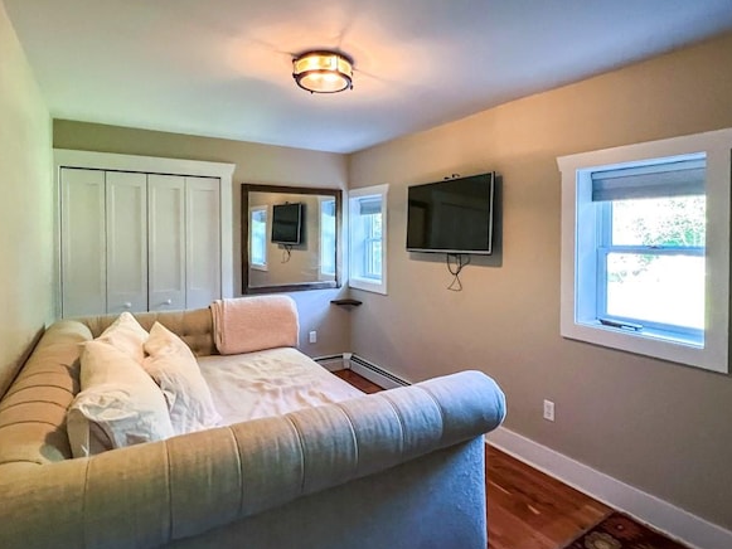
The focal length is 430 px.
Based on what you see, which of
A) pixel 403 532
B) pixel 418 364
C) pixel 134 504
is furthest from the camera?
pixel 418 364

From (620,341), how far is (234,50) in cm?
249

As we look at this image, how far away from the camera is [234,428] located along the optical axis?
3.67 ft

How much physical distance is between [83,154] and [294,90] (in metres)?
1.98

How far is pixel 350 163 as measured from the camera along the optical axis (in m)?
4.80

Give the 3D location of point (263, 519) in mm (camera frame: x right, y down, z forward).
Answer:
(-273, 656, 1150)

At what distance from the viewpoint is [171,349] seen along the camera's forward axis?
210cm

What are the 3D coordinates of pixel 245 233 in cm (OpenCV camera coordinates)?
(-118, -40, 425)

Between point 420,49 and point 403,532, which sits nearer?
point 403,532

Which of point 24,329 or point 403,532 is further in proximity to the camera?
point 24,329

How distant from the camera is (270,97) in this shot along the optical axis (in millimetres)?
2840

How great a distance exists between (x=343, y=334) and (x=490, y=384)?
11.1 ft

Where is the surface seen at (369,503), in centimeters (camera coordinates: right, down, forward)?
(1, 71, 132)

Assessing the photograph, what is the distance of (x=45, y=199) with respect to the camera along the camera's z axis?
9.85 feet

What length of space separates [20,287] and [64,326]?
1.44 feet

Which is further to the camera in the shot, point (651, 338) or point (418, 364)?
point (418, 364)

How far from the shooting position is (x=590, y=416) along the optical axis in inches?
97.9

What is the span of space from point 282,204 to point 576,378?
3.14m

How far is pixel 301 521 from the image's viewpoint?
120 cm

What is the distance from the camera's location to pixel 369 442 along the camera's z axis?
122cm

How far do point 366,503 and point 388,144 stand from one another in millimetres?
3478

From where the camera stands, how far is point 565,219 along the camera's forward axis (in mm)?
2588

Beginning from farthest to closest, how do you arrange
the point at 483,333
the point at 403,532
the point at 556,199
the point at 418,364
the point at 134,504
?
the point at 418,364, the point at 483,333, the point at 556,199, the point at 403,532, the point at 134,504
